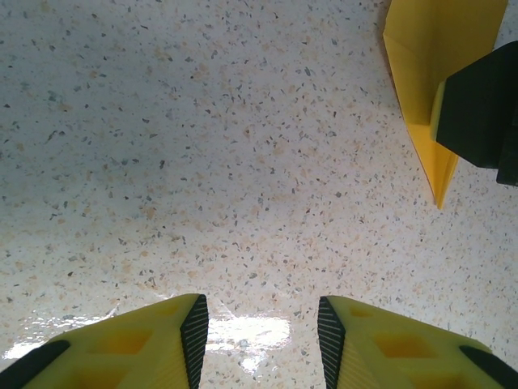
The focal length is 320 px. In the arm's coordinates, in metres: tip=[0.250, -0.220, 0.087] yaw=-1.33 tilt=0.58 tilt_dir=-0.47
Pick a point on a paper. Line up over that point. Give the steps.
Paper: at (434, 38)
Where the gripper would land: (204, 253)
Error right in the image: about 0.154 m
Error up in the image: about 0.135 m
Image right, in the arm's axes = (cos(yaw), sin(yaw)) = (cos(-1.33), sin(-1.33)) = (0.238, -0.971)
Image up, in the arm's axes = (-sin(yaw), cos(yaw)) = (0.971, 0.238)
Move = error right * image right + error up * image up = 0.154 * (0.238, -0.971) + 0.135 * (0.971, 0.238) = (0.168, -0.117) m
New position = tip + move = (0.250, -0.220) + (0.168, -0.117) = (0.418, -0.337) m
Length of the move = sqrt(0.168^2 + (-0.117)^2) = 0.205 m
Already lined up (within 0.02 m)? 0.205 >= 0.02, so no
